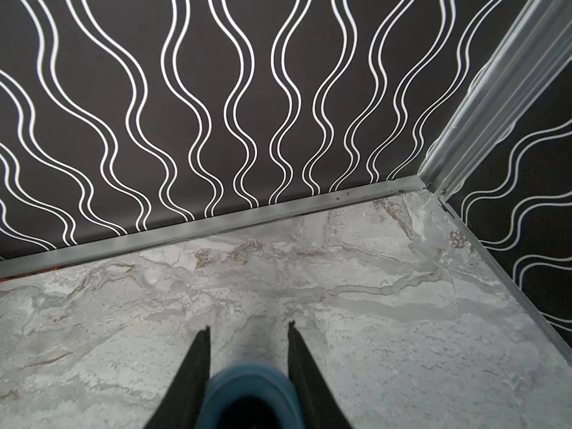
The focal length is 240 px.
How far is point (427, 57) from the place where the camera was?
229mm

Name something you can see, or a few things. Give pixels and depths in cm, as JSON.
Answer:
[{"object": "round blue vase", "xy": [248, 393], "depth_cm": 7.8}]

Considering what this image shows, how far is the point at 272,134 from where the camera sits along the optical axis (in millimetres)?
236

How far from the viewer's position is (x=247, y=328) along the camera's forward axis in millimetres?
204

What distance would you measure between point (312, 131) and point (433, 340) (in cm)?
20.2

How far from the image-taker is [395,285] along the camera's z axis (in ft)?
0.785

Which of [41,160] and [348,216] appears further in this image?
[348,216]

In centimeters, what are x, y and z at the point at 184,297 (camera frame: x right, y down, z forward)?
(-9.5, 7.2, 21.3)

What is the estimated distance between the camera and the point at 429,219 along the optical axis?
28.6 centimetres

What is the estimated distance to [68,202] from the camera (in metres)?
0.216

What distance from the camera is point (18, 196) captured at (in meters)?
0.195

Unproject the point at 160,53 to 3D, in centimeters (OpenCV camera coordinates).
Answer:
(-8.9, -10.6, 15.7)

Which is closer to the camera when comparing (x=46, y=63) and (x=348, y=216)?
(x=46, y=63)

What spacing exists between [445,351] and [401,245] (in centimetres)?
9.1

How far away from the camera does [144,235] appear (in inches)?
10.21

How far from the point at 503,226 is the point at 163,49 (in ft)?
1.258

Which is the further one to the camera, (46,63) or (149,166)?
(149,166)

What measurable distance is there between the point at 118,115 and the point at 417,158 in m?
0.339
